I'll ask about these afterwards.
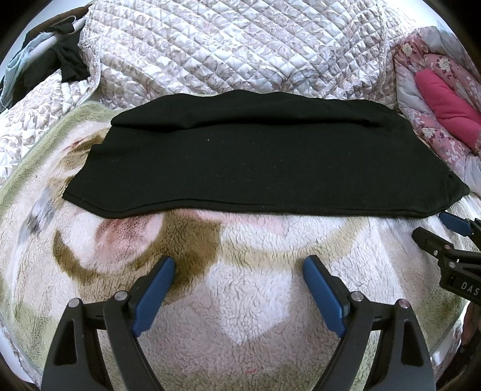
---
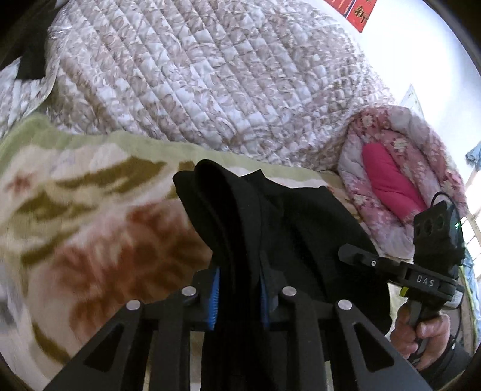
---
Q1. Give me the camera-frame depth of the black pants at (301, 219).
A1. 7.1 inches.

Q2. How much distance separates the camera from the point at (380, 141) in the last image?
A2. 16.3 inches.

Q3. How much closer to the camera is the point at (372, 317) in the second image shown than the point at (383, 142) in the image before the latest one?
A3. 3.3 inches.

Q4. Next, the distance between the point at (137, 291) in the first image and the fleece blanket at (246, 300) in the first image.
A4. 2.3 inches.

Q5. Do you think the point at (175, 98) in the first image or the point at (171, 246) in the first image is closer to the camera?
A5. The point at (171, 246) in the first image.

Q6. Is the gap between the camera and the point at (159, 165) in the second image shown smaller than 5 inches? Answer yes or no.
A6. No.

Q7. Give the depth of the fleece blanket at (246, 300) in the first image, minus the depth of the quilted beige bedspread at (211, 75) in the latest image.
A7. -8.8 inches.

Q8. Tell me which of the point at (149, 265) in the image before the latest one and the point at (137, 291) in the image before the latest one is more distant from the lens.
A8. The point at (149, 265) in the image before the latest one.

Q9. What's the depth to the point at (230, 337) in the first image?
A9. 3.2 inches.

